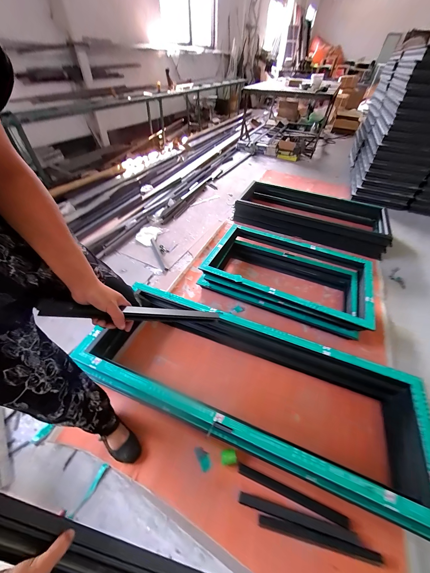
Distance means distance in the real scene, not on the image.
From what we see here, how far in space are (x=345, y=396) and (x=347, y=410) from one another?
2.39 inches

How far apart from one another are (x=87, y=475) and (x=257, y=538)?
0.64 meters

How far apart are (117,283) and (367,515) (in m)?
1.15

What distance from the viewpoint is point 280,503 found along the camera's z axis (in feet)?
2.49

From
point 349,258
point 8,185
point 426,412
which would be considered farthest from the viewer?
point 349,258

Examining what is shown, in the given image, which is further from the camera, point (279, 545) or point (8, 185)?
point (279, 545)

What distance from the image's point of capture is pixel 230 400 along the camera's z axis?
1020 mm

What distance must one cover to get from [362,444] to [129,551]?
929 mm

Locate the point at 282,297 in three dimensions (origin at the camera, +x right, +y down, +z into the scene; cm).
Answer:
(37.1, 6.2, 117.0)

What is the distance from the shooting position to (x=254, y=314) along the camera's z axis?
1.32 meters

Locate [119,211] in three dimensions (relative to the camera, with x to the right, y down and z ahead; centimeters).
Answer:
(-95.4, -74.5, 213.0)

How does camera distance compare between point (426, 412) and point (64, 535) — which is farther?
point (426, 412)

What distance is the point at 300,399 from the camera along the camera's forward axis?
0.99 m

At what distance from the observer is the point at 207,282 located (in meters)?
1.36

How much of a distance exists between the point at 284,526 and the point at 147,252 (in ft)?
5.43

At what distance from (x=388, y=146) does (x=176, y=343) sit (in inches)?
99.88

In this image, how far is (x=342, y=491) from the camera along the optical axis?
67.6 centimetres

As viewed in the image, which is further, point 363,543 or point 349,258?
point 349,258

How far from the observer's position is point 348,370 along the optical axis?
94.9cm

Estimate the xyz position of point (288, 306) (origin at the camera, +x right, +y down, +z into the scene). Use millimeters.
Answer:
(419, 116, 1211)

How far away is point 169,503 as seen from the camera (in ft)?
2.49

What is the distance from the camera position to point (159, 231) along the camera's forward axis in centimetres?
187.8

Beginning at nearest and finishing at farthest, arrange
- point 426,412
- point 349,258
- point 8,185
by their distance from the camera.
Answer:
1. point 8,185
2. point 426,412
3. point 349,258
